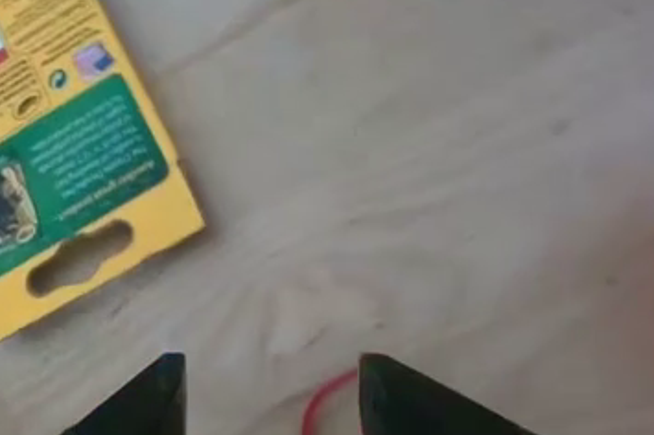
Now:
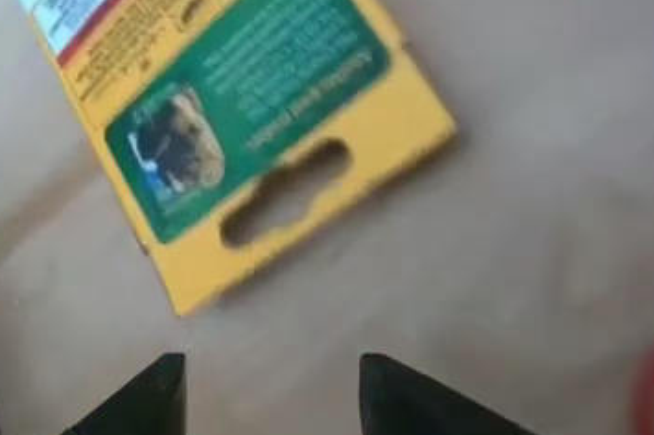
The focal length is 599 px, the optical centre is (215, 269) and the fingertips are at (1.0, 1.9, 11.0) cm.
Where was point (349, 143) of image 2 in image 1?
[133, 225]
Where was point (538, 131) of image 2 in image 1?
[256, 233]
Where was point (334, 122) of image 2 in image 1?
[124, 209]
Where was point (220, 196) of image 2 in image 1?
[30, 252]
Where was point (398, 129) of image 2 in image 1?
[168, 221]
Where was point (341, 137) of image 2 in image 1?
[128, 220]
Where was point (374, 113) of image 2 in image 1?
[152, 206]
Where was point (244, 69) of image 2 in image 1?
[61, 157]
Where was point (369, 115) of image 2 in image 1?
[149, 207]
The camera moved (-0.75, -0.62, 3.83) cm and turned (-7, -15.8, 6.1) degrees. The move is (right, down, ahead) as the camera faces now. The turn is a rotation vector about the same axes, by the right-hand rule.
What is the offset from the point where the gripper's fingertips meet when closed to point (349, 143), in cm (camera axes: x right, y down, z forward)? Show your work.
Match in image 1: (133, 225)
Lens distortion: small
Corrected for the turn = (133, 225) rotated by (7, 15.8, -6.1) degrees = (291, 150)
Parallax in x = 291 − 349 = -58 px
Pixels from centre = 291 − 215 = 76 px
Depth = (focal length × move right − pixels from centre × move ahead) ÷ parallax = (599 × (-0.75) − 76 × 3.83) ÷ (-58) = (-449.25 − 291.08) ÷ (-58) = -740.33 ÷ (-58) = 12.8 cm
Right of the camera = (x − centre x) × depth ÷ focal length = (349 − 215) × 12.8 ÷ 599 = 2.9 cm
Down from the camera = (y − centre y) × depth ÷ focal length = (143 − 269) × 12.8 ÷ 599 = -2.7 cm
From the fingertips = (right, down, depth) − fingertips = (2.9, -2.7, 12.8) − (1.0, 1.9, 11.0) = (1.9, -4.6, 1.8) cm
Between the fingers? no
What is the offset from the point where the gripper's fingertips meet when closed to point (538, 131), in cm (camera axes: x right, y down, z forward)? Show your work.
Match in image 1: (256, 233)
Lens distortion: small
Corrected for the turn = (256, 233) rotated by (7, 15.8, -6.1) degrees = (423, 140)
Parallax in x = 423 − 538 = -115 px
Pixels from centre = 423 − 215 = 208 px
Depth = (focal length × move right − pixels from centre × move ahead) ÷ parallax = (599 × (-0.75) − 208 × 3.83) ÷ (-115) = (-449.25 − 796.64) ÷ (-115) = -1245.89 ÷ (-115) = 10.8 cm
Right of the camera = (x − centre x) × depth ÷ focal length = (538 − 215) × 10.8 ÷ 599 = 5.8 cm
Down from the camera = (y − centre y) × depth ÷ focal length = (131 − 269) × 10.8 ÷ 599 = -2.5 cm
From the fingertips = (right, down, depth) − fingertips = (5.8, -2.5, 10.8) − (1.0, 1.9, 11.0) = (4.8, -4.4, -0.2) cm
Between the fingers? no
